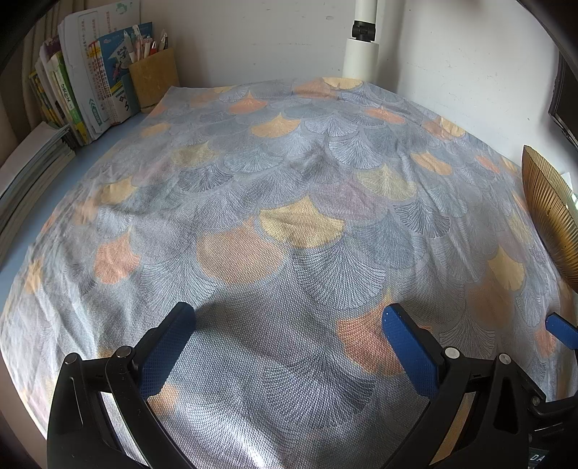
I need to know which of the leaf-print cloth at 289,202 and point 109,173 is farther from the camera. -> Point 109,173.
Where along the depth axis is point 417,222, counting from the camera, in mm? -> About 149 millimetres.
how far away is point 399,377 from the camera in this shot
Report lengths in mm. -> About 88 millimetres.
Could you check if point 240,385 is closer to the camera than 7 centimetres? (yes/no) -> No.
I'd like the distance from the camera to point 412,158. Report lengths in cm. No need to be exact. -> About 20 centimetres.
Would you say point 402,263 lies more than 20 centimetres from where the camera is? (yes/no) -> No.
